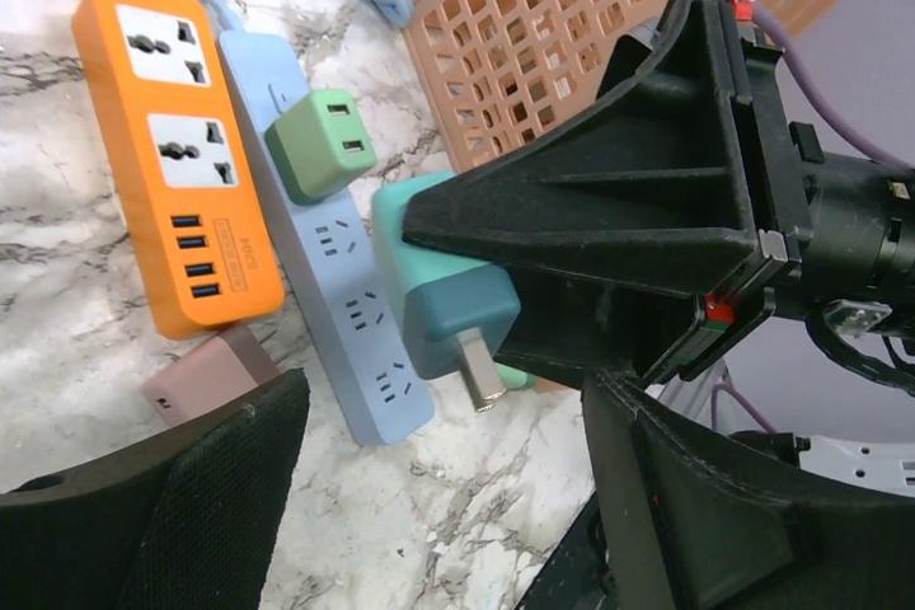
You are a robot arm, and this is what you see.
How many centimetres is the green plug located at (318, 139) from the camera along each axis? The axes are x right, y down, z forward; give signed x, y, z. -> (-7.1, -8.0, 25.4)
